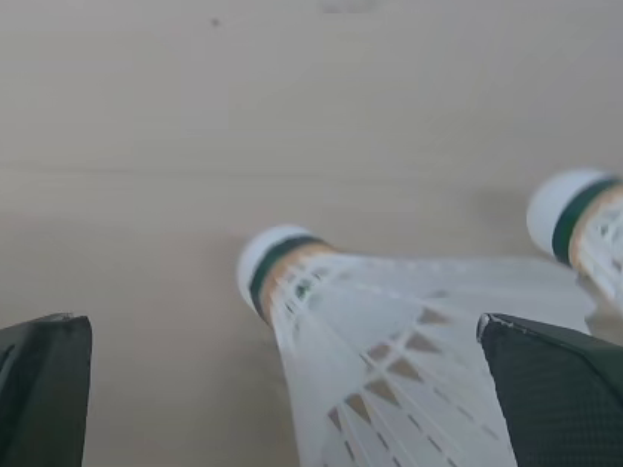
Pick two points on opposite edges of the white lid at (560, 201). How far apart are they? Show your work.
Actual size ≈ 2.5 cm
Edge pixels: (532, 238), (586, 169)
Size in the image = √((586 - 532)² + (238 - 169)²) = 88 px
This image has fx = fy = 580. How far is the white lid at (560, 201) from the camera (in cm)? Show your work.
Depth = focal length × actual size / size in the image = 580 × 2.5 / 88 = 16.5 cm
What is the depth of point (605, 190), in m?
0.161
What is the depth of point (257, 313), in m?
0.170
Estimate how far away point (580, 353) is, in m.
0.074
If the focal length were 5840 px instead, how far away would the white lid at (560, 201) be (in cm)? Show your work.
Depth = focal length × actual size / size in the image = 5840 × 2.5 / 88 = 165.9 cm
